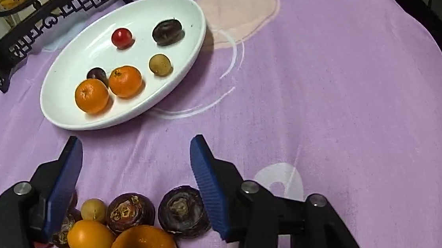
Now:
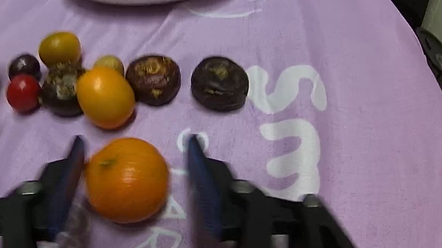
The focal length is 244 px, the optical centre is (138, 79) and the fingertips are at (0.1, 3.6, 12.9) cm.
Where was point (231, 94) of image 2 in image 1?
[191, 231]
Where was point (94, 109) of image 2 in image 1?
out of view
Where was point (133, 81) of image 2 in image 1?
[111, 226]
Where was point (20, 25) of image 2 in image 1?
[25, 158]
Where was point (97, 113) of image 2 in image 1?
out of view
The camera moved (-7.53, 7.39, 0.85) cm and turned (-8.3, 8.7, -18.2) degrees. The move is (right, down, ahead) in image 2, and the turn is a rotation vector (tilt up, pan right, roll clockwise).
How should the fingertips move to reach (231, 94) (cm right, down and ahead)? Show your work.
Same point in image 1: (191, 231)
Lens distortion: large, but it mostly cancels out here
With the camera's turn undone = (191, 231) rotated by (8.3, -8.7, 18.2) degrees = (111, 188)
Parallax in x = 111 - 231 = -120 px
Pixels from centre = 111 - 138 = -27 px
Depth = (focal length × move right - pixels from centre × move ahead) / parallax = (244 × (-7.53) - (-27) × 0.85) / (-120) = (-1837.32 - (-22.95)) / (-120) = -1814.37 / (-120) = 15.1 cm
Right of the camera ≈ 6.1 cm
Down from the camera ≈ 1.0 cm
From the fingertips = (right, down, depth) - fingertips = (6.1, 1.0, 15.1) - (0.1, 3.6, 12.9) = (6.0, -2.6, 2.2) cm
Between the fingers? no
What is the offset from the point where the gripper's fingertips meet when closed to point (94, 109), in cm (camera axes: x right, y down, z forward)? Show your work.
Same point in image 1: out of view, so can't triangulate
Depth by eye ≈ 14.6 cm
Right of the camera = (x - centre x) × depth / focal length = (94 - 138) × 14.6 / 244 = -2.6 cm
Down from the camera = (y - centre y) × depth / focal length = (109 - 79) × 14.6 / 244 = 1.8 cm
From the fingertips = (right, down, depth) - fingertips = (-2.6, 1.8, 14.6) - (0.1, 3.6, 12.9) = (-2.7, -1.8, 1.7) cm
Between the fingers? no
